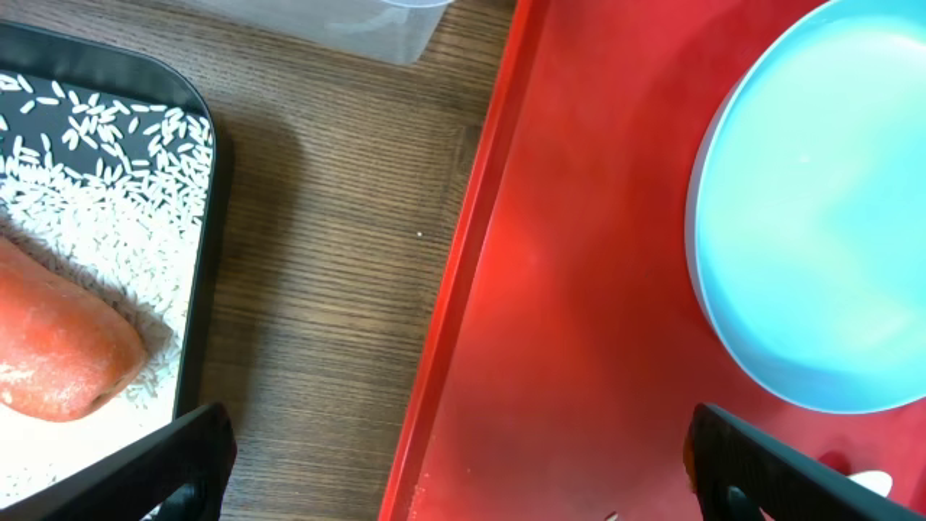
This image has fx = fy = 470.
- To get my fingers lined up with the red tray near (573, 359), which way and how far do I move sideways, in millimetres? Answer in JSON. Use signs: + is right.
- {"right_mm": 51}
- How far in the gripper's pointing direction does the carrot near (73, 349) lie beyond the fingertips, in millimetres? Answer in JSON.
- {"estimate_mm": 49}
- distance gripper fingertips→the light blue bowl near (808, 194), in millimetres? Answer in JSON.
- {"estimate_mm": 210}
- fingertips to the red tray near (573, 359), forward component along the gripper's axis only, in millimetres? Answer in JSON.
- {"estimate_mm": 101}
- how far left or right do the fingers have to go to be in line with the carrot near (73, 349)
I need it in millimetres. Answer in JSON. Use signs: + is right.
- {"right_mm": -123}
